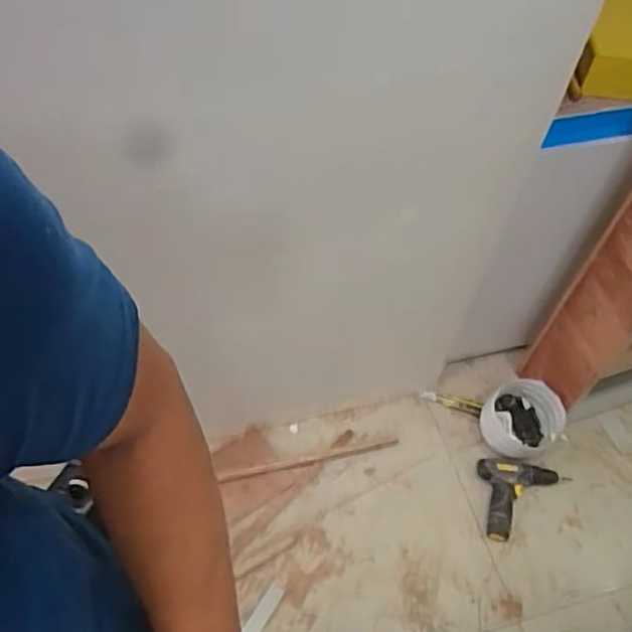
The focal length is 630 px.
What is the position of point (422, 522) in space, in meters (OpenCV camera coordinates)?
(0.248, 0.483, 1.476)

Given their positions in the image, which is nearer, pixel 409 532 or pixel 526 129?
pixel 526 129

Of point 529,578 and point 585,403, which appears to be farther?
point 585,403

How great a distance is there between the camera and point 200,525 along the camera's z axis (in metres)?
0.420

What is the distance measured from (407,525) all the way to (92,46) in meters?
1.198

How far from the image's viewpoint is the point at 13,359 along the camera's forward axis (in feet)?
0.620

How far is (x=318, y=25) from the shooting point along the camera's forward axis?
0.672 metres

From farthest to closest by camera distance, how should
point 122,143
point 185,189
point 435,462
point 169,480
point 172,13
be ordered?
point 435,462, point 185,189, point 122,143, point 172,13, point 169,480

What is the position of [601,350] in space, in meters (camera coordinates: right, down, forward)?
(0.619, 0.075, 1.370)

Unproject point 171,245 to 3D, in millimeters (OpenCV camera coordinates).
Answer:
(-226, -111, 988)

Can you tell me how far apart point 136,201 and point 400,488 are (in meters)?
0.980

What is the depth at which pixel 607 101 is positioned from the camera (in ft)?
3.657

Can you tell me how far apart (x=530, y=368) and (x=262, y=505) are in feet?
2.444

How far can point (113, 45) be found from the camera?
2.224 feet

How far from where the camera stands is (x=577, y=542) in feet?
4.831

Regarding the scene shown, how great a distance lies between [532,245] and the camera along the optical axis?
148.9 centimetres

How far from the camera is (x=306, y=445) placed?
157.0cm

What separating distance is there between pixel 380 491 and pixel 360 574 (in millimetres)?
200

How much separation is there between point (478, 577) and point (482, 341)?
1.965ft

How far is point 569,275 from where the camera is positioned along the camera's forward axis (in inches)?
57.05

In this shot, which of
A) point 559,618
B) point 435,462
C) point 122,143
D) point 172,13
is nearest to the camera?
point 172,13

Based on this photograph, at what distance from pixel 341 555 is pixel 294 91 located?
3.507 ft
